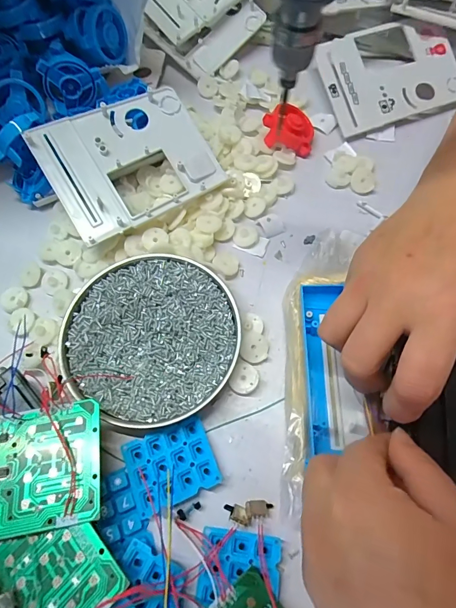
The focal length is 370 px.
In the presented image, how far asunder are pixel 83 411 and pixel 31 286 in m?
0.142

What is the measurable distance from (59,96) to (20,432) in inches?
12.46

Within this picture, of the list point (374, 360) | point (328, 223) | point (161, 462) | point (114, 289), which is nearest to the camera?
point (374, 360)

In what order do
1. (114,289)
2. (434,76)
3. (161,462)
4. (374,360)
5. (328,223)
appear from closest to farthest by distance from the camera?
(374,360) → (161,462) → (114,289) → (328,223) → (434,76)

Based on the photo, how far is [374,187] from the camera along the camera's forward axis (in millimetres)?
359

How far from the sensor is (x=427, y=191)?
0.211 meters

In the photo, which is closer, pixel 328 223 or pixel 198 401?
pixel 198 401

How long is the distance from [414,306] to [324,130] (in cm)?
28.4

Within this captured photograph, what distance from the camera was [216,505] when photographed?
25.6cm

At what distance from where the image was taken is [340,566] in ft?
0.476

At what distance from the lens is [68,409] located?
0.248m

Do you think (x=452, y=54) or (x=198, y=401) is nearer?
(x=198, y=401)

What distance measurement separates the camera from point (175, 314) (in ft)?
0.982

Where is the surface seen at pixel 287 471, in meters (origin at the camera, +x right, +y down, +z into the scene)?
(0.039, 0.109, 0.241)

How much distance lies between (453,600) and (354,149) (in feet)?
1.209

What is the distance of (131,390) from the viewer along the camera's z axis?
278 mm

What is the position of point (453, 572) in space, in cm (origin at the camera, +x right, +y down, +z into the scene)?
(7.8, 9.2, 12.8)

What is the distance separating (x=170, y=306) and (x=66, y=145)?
174 millimetres

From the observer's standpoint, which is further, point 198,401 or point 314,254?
point 314,254

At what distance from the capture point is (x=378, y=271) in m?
0.200

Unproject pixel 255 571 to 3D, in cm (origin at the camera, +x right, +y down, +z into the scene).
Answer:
(1.7, 16.8, 23.2)

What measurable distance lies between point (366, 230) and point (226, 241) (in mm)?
128

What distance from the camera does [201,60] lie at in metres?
0.433
